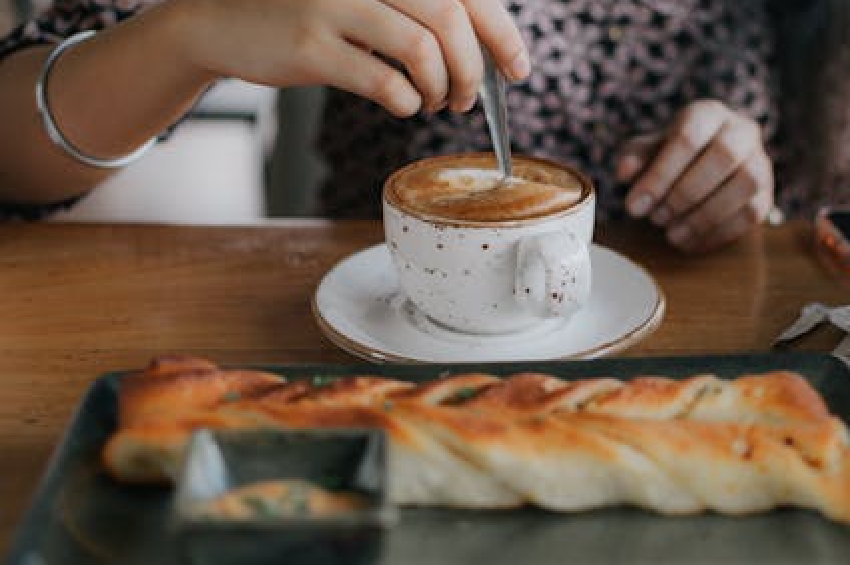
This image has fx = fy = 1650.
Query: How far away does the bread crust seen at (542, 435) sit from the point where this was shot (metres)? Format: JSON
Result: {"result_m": 0.561}
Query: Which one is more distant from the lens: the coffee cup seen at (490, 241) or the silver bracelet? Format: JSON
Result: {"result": "silver bracelet"}
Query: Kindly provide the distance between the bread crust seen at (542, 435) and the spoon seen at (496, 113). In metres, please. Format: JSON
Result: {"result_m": 0.212}
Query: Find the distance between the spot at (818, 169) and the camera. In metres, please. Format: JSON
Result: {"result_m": 1.077}
